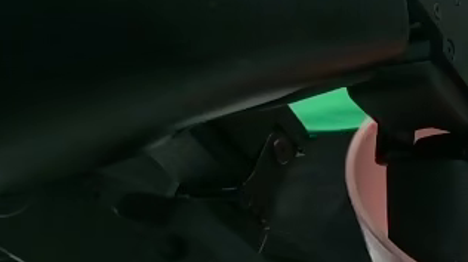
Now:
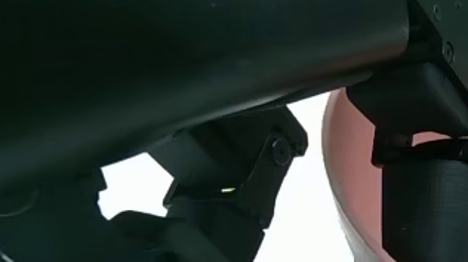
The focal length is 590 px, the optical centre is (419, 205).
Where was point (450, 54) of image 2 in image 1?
on the gripper
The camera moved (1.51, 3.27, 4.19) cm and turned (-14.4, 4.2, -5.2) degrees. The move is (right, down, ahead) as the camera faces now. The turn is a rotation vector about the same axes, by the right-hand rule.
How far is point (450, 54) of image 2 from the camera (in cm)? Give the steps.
Match in image 1: it moves with the camera, so can't triangulate
Estimated depth ~ 12.6 cm
